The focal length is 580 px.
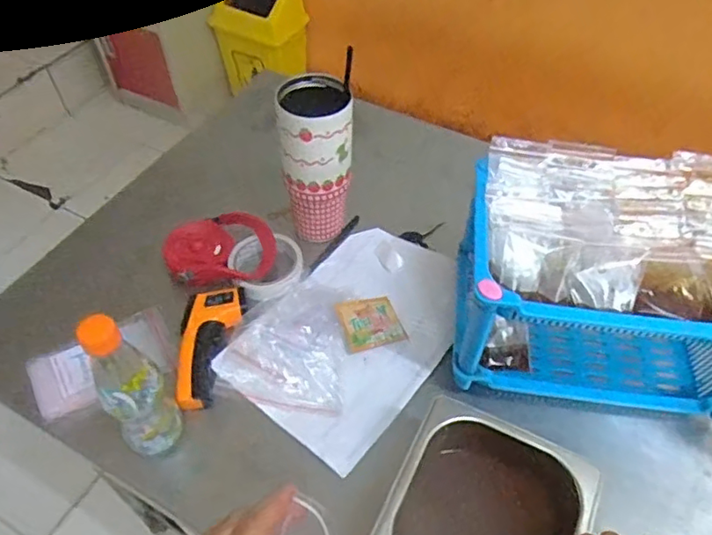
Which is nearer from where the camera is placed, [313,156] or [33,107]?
[313,156]

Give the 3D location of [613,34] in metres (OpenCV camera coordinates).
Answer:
(0.978, -0.884, 2.208)

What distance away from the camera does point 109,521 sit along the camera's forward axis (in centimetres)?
139.3

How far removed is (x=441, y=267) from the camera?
0.78 metres

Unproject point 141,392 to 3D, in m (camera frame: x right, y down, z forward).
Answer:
(-0.195, 0.114, 0.530)

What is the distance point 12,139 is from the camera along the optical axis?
218.6 cm

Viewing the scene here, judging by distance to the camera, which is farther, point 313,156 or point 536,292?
point 313,156

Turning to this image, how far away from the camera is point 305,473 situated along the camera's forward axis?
2.015 ft

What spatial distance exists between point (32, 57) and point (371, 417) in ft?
7.24

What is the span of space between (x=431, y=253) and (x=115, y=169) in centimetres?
207.8

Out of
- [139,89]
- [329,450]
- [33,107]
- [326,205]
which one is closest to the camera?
[329,450]

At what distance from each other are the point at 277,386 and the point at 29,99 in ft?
6.84

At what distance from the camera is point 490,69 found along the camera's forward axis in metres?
2.51

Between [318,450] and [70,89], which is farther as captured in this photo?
[70,89]

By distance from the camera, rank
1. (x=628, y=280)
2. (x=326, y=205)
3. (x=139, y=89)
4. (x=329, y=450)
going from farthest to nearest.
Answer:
(x=139, y=89) → (x=326, y=205) → (x=329, y=450) → (x=628, y=280)

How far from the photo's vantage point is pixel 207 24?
86.81 inches

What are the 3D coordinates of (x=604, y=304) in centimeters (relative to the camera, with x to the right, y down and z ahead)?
(23.6, 3.6, 55.2)

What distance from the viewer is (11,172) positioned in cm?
219.2

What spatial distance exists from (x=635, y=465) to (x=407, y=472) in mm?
280

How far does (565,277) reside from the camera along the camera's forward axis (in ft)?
1.85

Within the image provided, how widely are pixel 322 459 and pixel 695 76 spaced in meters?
2.15

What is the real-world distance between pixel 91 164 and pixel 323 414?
2.15 meters

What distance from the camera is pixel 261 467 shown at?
62.3 centimetres
